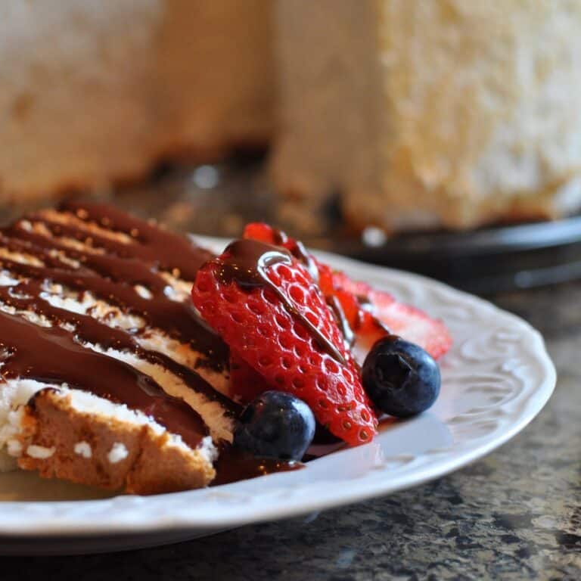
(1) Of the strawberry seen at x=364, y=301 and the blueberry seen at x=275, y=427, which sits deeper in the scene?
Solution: The strawberry.
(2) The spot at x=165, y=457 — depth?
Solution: 22.9 cm.
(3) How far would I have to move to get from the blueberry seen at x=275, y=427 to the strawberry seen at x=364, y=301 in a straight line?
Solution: 5.6 cm.
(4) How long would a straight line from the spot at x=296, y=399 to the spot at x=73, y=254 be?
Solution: 5.8 cm.
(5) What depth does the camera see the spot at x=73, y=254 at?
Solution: 28.0 cm.
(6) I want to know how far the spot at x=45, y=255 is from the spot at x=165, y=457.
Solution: 6.2 cm.
